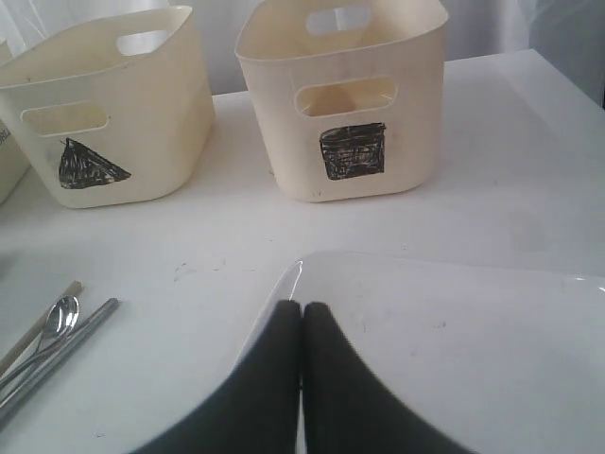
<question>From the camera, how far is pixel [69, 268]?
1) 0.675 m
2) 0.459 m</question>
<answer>2) 0.459 m</answer>
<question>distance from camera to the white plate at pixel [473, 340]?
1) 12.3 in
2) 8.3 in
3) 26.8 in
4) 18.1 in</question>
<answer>1) 12.3 in</answer>
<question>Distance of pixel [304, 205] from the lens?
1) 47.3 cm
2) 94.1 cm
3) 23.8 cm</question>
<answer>1) 47.3 cm</answer>
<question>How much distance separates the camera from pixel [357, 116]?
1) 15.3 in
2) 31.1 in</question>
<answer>1) 15.3 in</answer>
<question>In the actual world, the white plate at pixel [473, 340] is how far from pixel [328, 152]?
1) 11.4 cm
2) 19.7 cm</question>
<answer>2) 19.7 cm</answer>
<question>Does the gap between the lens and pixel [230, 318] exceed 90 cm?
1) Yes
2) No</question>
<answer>2) No</answer>
